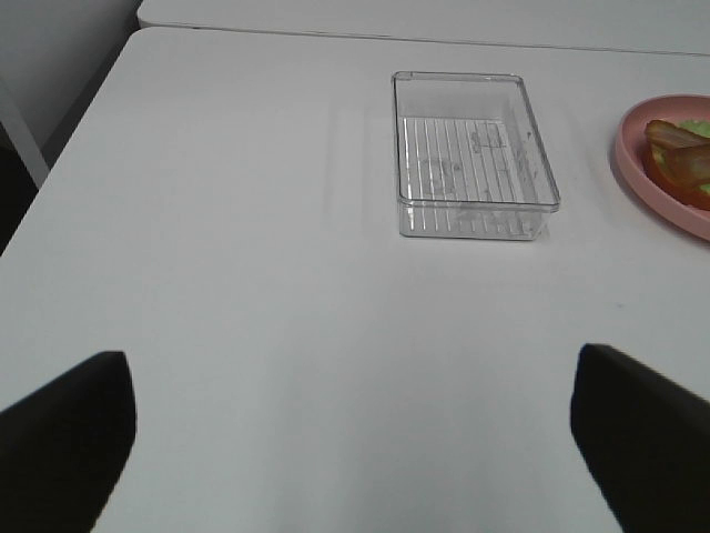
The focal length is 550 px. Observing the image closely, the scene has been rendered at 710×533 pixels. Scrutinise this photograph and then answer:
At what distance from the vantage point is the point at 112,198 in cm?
49.4

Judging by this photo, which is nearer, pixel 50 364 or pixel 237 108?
pixel 50 364

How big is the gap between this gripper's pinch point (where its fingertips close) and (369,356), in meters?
0.28

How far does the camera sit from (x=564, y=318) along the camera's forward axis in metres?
0.42

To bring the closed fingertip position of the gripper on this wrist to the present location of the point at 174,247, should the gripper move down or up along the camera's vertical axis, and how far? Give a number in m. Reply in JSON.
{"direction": "up", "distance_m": 0.028}

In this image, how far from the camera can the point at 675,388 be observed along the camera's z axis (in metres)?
0.10

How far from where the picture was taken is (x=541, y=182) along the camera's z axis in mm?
478

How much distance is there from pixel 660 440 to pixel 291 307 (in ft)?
1.13

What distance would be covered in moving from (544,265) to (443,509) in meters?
0.22

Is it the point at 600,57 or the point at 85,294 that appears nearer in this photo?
the point at 85,294

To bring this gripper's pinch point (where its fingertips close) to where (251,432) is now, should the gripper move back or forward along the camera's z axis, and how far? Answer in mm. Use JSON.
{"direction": "forward", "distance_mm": 236}

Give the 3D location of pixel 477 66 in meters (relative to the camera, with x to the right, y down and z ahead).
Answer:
(0.150, -0.212, 0.663)

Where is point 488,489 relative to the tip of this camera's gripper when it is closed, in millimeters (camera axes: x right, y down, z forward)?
(83, 119, 217)

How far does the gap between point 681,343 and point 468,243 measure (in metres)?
0.17

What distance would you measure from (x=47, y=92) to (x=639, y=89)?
0.68m

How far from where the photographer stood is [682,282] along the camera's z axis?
1.485 ft

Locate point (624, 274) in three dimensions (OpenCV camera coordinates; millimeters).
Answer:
(224, 27, 456)

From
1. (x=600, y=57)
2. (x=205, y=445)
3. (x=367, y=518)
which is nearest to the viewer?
(x=367, y=518)

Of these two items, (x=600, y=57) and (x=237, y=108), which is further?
(x=600, y=57)

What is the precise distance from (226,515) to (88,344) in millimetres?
162

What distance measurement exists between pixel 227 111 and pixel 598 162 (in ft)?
1.26

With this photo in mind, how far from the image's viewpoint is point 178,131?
55.9cm

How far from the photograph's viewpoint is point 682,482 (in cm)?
8.6

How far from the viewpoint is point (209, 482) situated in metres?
0.34

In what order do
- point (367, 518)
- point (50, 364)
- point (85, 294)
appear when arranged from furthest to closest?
point (85, 294), point (50, 364), point (367, 518)

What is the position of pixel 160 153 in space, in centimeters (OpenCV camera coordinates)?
(-18.7, -8.6, 53.5)

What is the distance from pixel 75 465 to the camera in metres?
0.10
